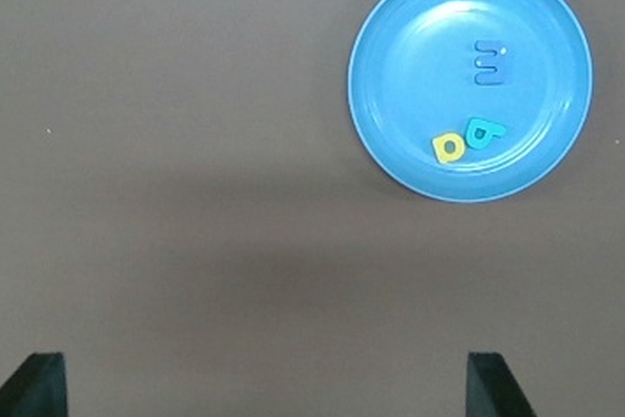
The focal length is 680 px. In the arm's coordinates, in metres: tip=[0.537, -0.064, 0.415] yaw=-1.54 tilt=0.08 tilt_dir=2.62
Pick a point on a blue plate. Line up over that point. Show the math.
Blue plate: pixel (471, 41)
Spot straight below the gripper: (321, 106)
Offset right in the picture ≈ 0.126 m
Offset up in the picture ≈ 0.054 m
Picture right, in the arm's axes = (cos(yaw), sin(yaw)) = (cos(-1.54), sin(-1.54)) = (0.031, -1.000)
Picture up, in the arm's axes = (-sin(yaw), cos(yaw)) = (1.000, 0.031)
Move = offset right × picture right + offset up × picture up = 0.126 × (0.031, -1.000) + 0.054 × (1.000, 0.031) = (0.058, -0.124) m
Target = tip + move = (0.537, -0.064) + (0.058, -0.124) = (0.595, -0.188) m
Length of the move = √(0.058² + (-0.124)²) = 0.137 m
Lined up to begin with (within 0.02 m)? 0.137 ≥ 0.02, so no
